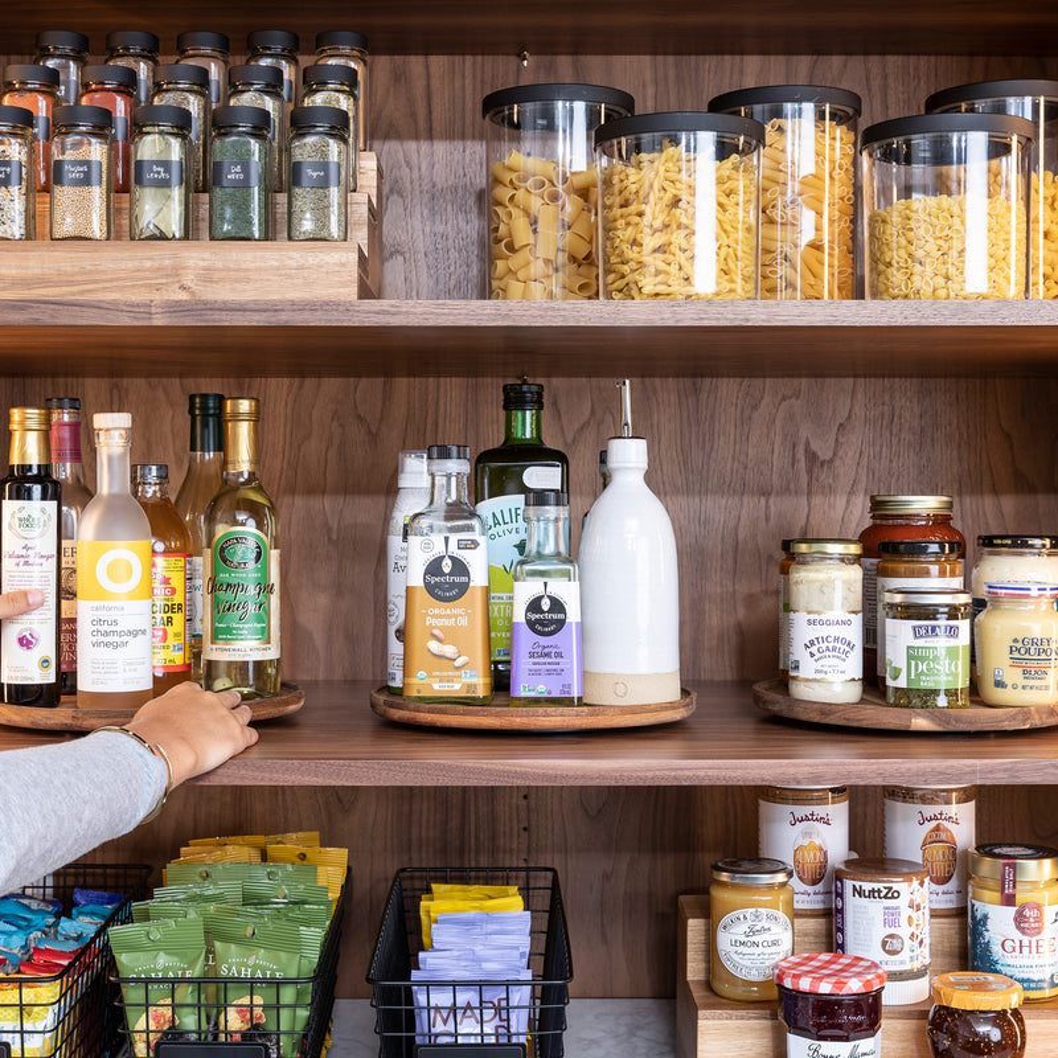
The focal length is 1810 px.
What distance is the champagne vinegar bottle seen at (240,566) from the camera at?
About 5.2 ft.
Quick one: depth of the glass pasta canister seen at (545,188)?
About 5.3 ft.
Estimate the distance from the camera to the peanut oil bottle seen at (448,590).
About 5.1 ft.
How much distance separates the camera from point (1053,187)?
About 5.2 ft.
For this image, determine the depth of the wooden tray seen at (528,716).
About 5.0 ft.
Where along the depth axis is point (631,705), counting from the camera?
About 5.1 ft.
